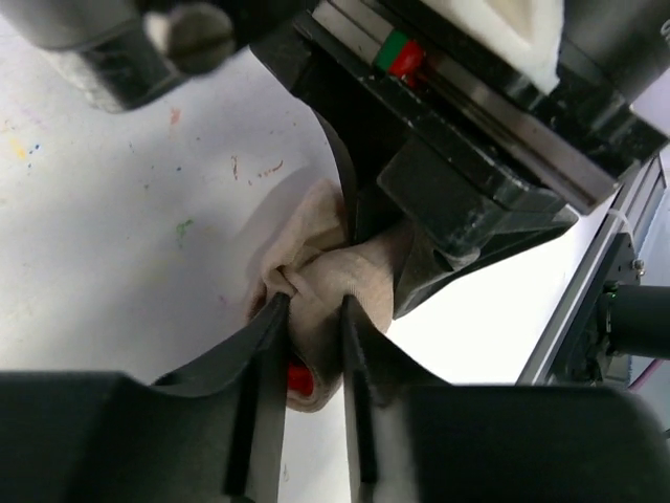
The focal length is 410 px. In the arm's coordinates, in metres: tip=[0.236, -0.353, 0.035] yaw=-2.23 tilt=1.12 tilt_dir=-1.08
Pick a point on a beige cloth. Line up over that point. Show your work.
Beige cloth: at (308, 266)
Spot straight below the gripper: (280, 300)
Offset right in the image ≈ -0.005 m (as if seen from straight overhead; perspective puts the point's pixel right of the landing spot)
Offset up in the image ≈ 0.013 m
Image right, in the arm's axes = (cos(yaw), sin(yaw)) = (cos(-2.23), sin(-2.23)) = (-0.612, -0.790)
Image up, in the arm's axes = (-sin(yaw), cos(yaw)) = (0.790, -0.612)
Move = offset right · image right + offset up · image up = -0.005 · (-0.612, -0.790) + 0.013 · (0.790, -0.612) = (0.013, -0.004) m
Target = tip + move = (0.236, -0.353) + (0.013, -0.004) = (0.249, -0.357) m
Length of the move = √(0.013² + (-0.004)²) = 0.014 m
Already lined up (within 0.02 m)? 0.014 < 0.02, so yes
